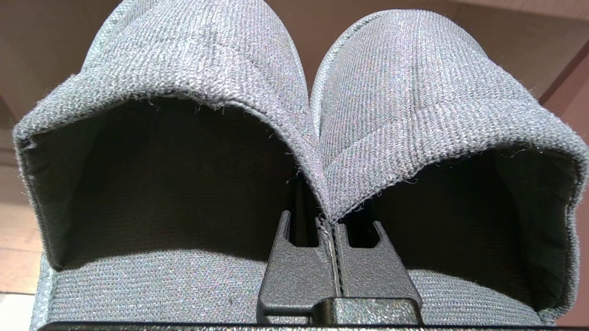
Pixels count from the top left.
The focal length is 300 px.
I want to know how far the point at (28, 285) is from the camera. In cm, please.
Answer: around 64.8 centimetres
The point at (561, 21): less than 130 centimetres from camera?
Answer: yes
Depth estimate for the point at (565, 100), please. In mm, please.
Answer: around 577 millimetres
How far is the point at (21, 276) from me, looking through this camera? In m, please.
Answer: around 0.659 metres
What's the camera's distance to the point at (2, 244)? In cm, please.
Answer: around 70.1 centimetres
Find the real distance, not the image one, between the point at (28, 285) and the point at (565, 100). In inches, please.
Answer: around 46.7 inches
